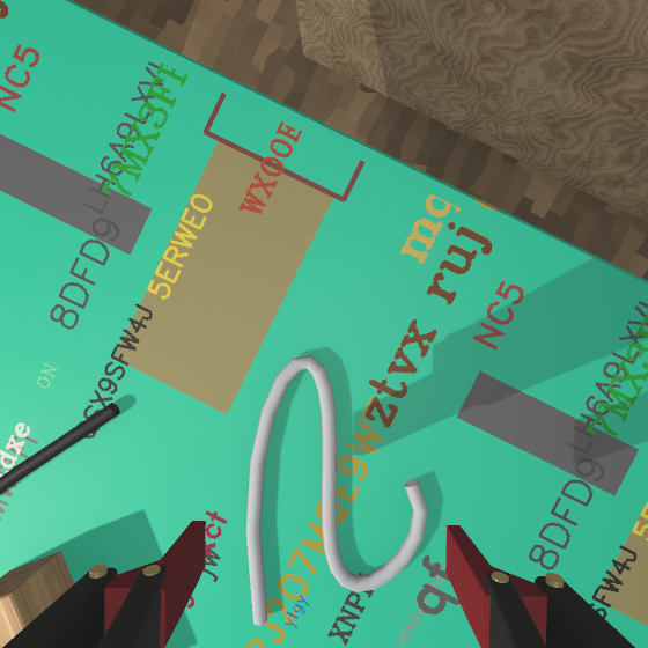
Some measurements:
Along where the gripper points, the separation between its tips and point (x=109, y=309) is four centimetres.
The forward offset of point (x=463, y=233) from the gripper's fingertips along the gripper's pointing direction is four centimetres.
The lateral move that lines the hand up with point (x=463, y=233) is six centimetres right.
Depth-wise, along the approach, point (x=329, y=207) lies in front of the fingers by four centimetres.
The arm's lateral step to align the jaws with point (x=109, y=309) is ten centimetres left.
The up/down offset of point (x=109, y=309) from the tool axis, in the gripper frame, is nine centimetres up.
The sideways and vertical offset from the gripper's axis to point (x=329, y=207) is zero centimetres right and thirteen centimetres up.
